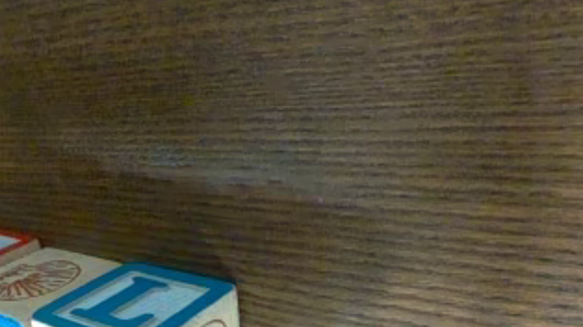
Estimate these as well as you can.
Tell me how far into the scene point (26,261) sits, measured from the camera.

About 141 millimetres.

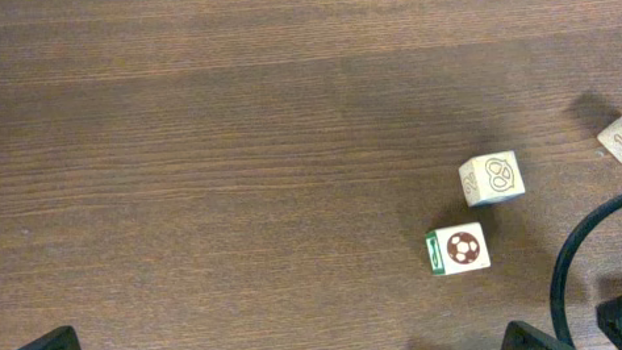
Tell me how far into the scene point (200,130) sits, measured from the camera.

About 336 millimetres.

